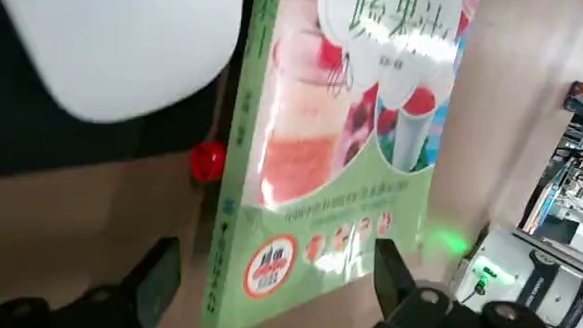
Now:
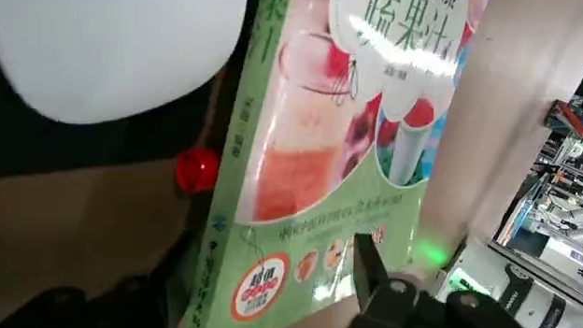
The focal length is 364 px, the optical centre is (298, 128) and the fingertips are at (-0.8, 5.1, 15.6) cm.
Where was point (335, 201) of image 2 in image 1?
[339, 186]
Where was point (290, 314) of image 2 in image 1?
[302, 293]
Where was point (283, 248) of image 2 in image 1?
[290, 230]
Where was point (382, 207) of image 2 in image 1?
[388, 193]
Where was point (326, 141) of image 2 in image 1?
[325, 129]
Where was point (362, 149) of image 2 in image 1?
[362, 137]
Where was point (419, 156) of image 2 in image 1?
[423, 143]
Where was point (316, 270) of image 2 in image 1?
[324, 252]
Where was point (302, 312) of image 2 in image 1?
[313, 292]
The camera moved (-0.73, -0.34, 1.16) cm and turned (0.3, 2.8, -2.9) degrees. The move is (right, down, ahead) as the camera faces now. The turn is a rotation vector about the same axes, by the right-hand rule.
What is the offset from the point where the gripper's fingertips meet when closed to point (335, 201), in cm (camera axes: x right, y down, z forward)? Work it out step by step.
In image 1: (339, 186)
Lens distortion: small
With the camera's turn undone = (339, 186) rotated by (-0.3, -2.8, 2.9) degrees = (318, 189)
Parallax in x = 318 - 335 = -17 px
Pixels from centre = 318 - 298 = 20 px
Depth = (focal length * move right - pixels from centre * move ahead) / parallax = (364 * (-0.73) - 20 * 1.16) / (-17) = (-265.72 - 23.2) / (-17) = -288.92 / (-17) = 17.0 cm
Right of the camera = (x - centre x) * depth / focal length = (335 - 298) * 17.0 / 364 = 1.7 cm
Down from the camera = (y - centre y) * depth / focal length = (201 - 128) * 17.0 / 364 = 3.4 cm
From the fingertips = (right, down, depth) - fingertips = (1.7, 3.4, 17.0) - (-0.8, 5.1, 15.6) = (2.5, -1.7, 1.4) cm
Is that point where the fingertips would close? no
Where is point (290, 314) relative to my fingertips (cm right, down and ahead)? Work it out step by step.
In image 1: (302, 293)
Lens distortion: small
With the camera's turn undone = (302, 293) rotated by (-0.3, -2.8, 2.9) degrees = (276, 295)
Parallax in y = 295 - 314 = -19 px
Pixels from centre = 295 - 128 = 167 px
Depth = (focal length * move down - pixels from centre * move ahead) / parallax = (364 * (-0.34) - 167 * 1.16) / (-19) = (-123.76 - 193.72) / (-19) = -317.48 / (-19) = 16.7 cm
Right of the camera = (x - centre x) * depth / focal length = (290 - 298) * 16.7 / 364 = -0.4 cm
Down from the camera = (y - centre y) * depth / focal length = (314 - 128) * 16.7 / 364 = 8.5 cm
From the fingertips = (right, down, depth) - fingertips = (-0.4, 8.5, 16.7) - (-0.8, 5.1, 15.6) = (0.4, 3.4, 1.1) cm
Is that point where the fingertips would close? no
